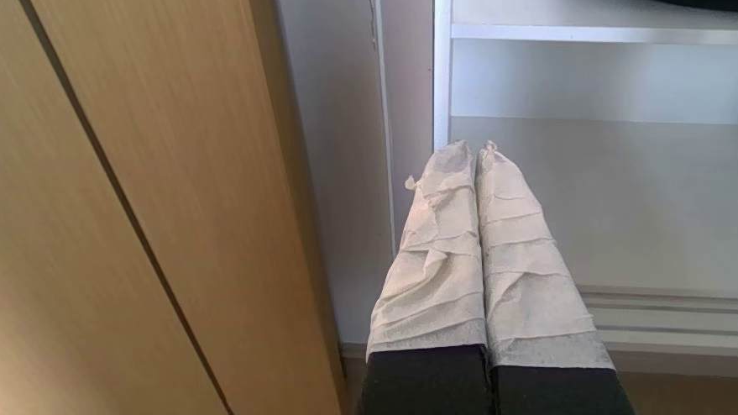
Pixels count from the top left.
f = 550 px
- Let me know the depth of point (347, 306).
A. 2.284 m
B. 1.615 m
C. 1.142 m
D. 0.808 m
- D
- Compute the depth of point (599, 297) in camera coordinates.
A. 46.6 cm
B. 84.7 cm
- B
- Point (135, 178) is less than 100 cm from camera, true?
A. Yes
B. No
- A
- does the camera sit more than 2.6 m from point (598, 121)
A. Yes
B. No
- B
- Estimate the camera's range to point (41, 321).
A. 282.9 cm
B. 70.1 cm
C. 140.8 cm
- B
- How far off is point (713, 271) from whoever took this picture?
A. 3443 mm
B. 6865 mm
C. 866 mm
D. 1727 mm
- C
